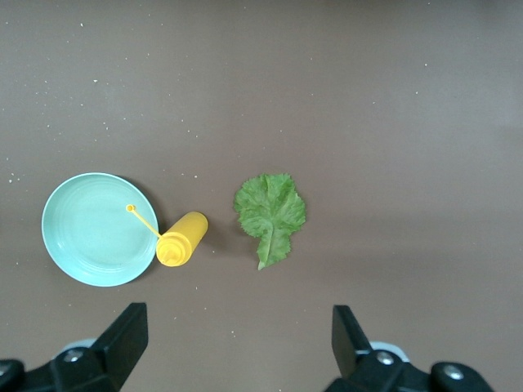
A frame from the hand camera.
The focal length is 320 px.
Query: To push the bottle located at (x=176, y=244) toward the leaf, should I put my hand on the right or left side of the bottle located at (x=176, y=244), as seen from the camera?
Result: left
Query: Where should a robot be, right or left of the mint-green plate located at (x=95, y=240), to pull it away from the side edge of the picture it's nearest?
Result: right
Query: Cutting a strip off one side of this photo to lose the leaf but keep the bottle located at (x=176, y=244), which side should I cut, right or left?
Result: right
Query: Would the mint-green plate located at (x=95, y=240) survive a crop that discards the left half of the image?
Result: no
